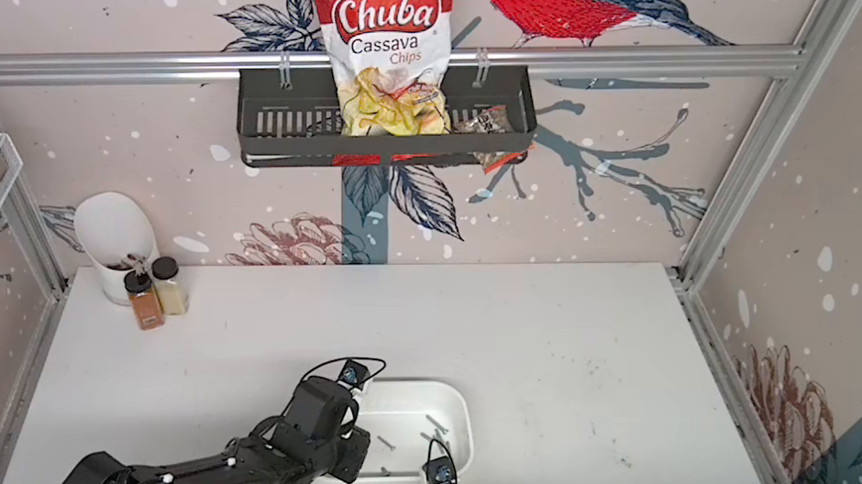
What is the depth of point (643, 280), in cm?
123.3
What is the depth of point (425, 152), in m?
0.92
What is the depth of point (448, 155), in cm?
93.1
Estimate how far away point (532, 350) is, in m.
1.12
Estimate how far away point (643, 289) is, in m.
1.22
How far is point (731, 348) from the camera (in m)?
1.16
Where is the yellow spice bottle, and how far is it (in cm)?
(168, 283), 112.2 cm
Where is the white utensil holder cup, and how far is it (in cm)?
(114, 230), 112.9 cm
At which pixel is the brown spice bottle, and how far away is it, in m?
(149, 312), 1.129 m
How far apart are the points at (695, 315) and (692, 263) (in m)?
0.10
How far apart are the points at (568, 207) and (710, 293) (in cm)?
33.1
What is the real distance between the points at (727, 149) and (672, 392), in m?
0.42
